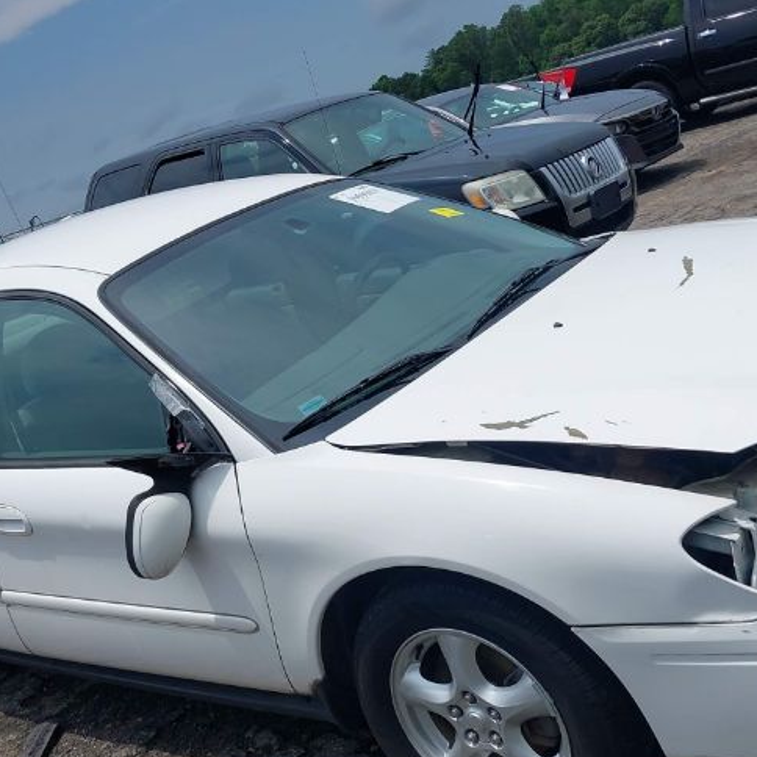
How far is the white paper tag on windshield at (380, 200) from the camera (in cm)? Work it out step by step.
Opposite edges: (331, 198), (418, 198)
Actual span ≈ 30.4 cm
Apparent span = 418 − 331 = 87 px
Focal length ≈ 1140 px
Depth = focal length × actual span ÷ apparent span = 1140 × 30.4 ÷ 87 = 398.3 cm
